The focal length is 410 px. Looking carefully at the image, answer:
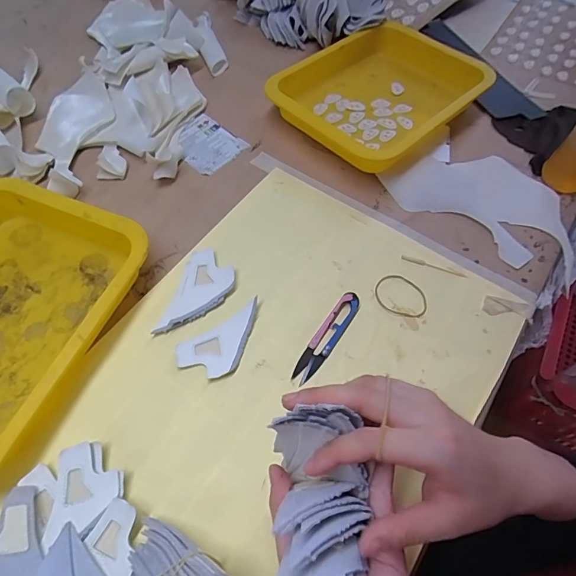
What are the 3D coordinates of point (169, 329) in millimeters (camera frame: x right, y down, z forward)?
(-110, 39, 380)

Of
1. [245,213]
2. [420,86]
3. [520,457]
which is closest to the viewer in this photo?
[520,457]

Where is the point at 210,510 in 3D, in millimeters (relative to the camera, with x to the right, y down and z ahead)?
(-60, 170, 315)

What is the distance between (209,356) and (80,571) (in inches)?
6.89

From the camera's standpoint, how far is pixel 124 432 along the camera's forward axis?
0.34m

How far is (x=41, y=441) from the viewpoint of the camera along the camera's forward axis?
334 millimetres

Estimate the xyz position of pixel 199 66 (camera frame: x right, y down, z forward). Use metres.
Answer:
(-0.122, -0.304, 0.565)

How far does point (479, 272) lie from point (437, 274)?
0.04 metres

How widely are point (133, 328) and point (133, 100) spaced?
280 millimetres

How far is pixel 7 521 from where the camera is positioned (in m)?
0.30

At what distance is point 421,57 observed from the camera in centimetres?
55.3

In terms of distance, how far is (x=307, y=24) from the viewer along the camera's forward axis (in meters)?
0.58

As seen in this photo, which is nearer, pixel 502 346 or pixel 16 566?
pixel 16 566

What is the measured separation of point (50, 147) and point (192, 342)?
31.1 centimetres

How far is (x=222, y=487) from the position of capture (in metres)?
0.32

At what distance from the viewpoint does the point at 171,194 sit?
0.46m

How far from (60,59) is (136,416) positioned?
51.3 cm

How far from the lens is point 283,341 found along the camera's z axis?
0.38 metres

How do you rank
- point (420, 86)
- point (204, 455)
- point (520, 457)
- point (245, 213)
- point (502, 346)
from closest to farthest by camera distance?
1. point (520, 457)
2. point (204, 455)
3. point (502, 346)
4. point (245, 213)
5. point (420, 86)

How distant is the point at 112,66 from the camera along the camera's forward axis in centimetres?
52.3

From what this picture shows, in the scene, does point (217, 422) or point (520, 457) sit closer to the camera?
point (520, 457)

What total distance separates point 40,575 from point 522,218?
0.54 m

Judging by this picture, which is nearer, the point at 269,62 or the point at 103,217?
the point at 103,217
